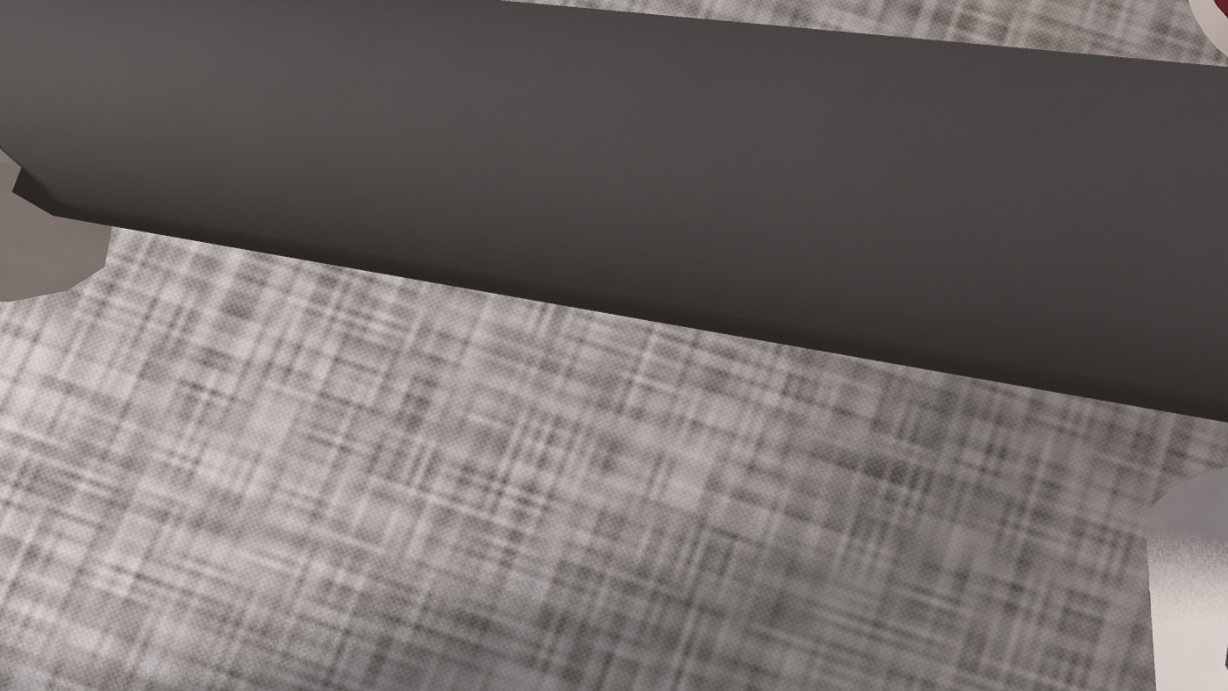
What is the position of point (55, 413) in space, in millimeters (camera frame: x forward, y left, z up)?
(701, 147, -18)

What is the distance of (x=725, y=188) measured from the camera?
407 millimetres

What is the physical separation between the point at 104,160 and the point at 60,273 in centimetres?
6.5

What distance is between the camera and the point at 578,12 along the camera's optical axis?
1.461ft

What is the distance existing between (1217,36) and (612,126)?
37.9 centimetres

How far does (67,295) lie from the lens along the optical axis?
2.349 feet

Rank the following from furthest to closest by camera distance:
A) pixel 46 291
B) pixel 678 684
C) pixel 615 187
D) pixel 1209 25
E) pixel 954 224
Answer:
1. pixel 1209 25
2. pixel 678 684
3. pixel 46 291
4. pixel 615 187
5. pixel 954 224

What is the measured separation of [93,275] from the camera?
28.30 inches

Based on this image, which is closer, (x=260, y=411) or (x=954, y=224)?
(x=954, y=224)

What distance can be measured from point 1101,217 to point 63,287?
262mm

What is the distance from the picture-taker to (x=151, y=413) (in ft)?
2.30

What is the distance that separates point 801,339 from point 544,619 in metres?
0.27

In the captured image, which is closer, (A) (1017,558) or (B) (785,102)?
(B) (785,102)

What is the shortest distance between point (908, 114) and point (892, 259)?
0.071 ft

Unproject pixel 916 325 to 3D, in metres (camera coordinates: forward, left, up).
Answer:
(0.396, -0.045, 0.003)

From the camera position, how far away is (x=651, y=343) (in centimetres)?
71.4

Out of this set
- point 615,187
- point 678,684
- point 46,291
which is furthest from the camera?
point 678,684

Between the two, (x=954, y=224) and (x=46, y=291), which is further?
(x=46, y=291)

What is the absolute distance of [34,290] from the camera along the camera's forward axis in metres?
0.56

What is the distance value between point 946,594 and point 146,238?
235mm

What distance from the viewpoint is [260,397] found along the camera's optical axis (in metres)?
0.70

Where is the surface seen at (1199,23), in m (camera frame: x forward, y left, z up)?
(0.761, -0.167, 0.092)

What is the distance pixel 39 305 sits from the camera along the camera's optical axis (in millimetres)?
715
